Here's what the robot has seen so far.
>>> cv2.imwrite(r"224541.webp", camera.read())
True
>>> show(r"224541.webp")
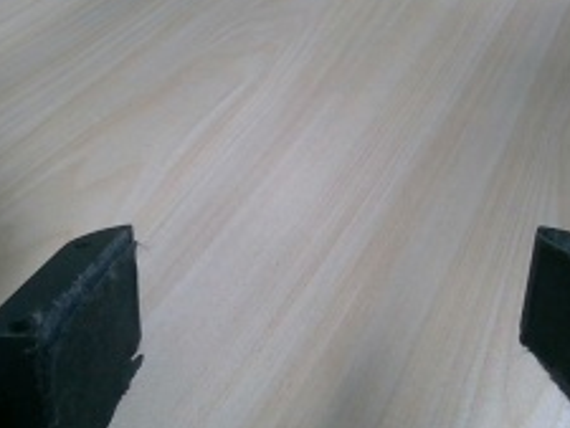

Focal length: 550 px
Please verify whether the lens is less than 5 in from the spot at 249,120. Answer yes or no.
no
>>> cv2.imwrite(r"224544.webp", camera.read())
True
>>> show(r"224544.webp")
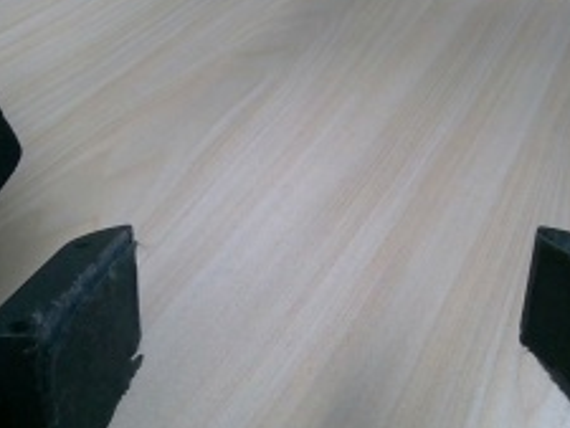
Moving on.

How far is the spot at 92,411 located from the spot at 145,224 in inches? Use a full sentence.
Going straight from the spot at 92,411 to the spot at 145,224 covers 5.6 in.
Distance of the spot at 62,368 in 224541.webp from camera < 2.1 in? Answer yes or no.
no
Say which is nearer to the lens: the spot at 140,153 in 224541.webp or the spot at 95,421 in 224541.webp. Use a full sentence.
Between the spot at 140,153 in 224541.webp and the spot at 95,421 in 224541.webp, the one more in the foreground is the spot at 95,421 in 224541.webp.
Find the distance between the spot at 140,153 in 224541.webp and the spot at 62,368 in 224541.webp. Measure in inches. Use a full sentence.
The spot at 140,153 in 224541.webp and the spot at 62,368 in 224541.webp are 7.0 in apart.
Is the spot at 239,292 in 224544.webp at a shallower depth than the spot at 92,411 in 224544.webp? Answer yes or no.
no
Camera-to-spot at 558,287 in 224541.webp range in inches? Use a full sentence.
Relative to the camera, the spot at 558,287 in 224541.webp sits at a depth of 3.6 in.
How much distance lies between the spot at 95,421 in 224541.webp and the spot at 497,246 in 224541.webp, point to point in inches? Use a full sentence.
The straight-line distance between the spot at 95,421 in 224541.webp and the spot at 497,246 in 224541.webp is 6.9 in.
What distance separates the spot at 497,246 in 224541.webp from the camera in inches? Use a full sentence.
Relative to the camera, the spot at 497,246 in 224541.webp sits at a depth of 8.3 in.
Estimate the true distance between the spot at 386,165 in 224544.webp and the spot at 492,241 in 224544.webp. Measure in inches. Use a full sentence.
The spot at 386,165 in 224544.webp and the spot at 492,241 in 224544.webp are 2.2 in apart.
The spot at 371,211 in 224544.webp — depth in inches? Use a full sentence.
Along the camera's viewing axis, the spot at 371,211 in 224544.webp is 8.9 in out.
